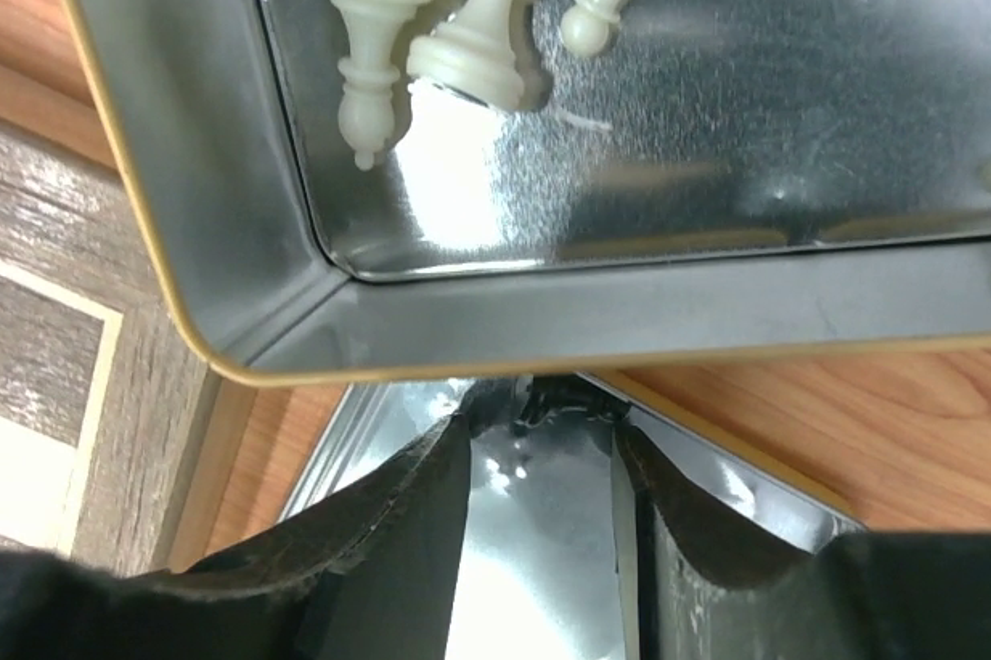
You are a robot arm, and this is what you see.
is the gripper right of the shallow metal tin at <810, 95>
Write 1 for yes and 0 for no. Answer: 0
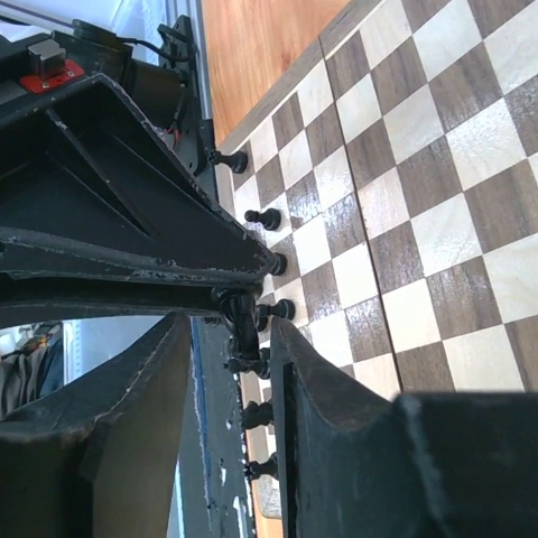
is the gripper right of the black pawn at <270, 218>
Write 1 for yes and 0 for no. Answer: 0
